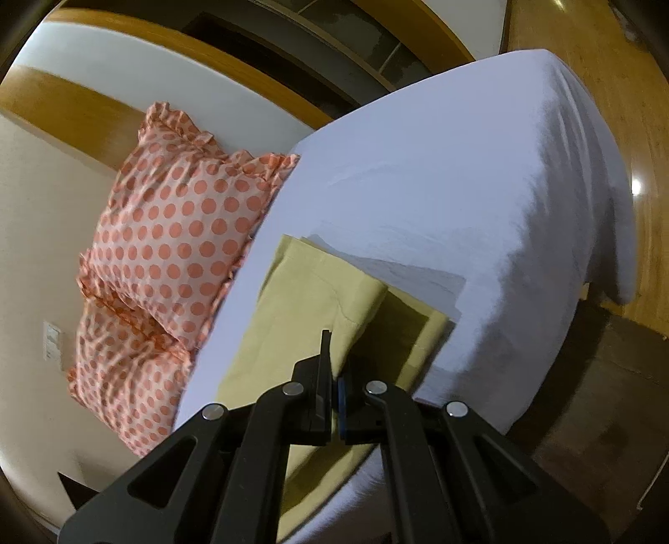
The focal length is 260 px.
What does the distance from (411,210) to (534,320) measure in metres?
0.090

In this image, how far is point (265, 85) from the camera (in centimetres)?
54.9

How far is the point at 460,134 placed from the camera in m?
0.126

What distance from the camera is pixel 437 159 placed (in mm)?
134

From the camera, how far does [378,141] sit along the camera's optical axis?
0.691 ft

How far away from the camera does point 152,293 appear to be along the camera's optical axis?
403 millimetres

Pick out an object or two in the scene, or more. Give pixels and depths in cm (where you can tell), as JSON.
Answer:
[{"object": "sheet", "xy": [439, 188], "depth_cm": 12.5}, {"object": "wooden floor", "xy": [586, 50]}, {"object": "pants", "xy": [322, 301]}]

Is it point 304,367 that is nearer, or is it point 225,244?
point 304,367

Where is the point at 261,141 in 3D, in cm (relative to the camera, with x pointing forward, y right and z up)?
(59.0, -18.9, 34.2)

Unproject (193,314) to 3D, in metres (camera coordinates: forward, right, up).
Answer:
(0.429, -0.263, -0.078)

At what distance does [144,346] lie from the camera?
512 millimetres

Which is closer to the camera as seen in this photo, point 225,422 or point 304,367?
point 225,422

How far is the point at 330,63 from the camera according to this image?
1.593 metres

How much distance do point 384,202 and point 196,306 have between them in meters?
0.405

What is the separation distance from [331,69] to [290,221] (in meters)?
2.071

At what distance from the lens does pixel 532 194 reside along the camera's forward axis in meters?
0.078

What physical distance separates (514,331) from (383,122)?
22.5 centimetres

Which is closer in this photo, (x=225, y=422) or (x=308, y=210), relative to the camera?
(x=225, y=422)
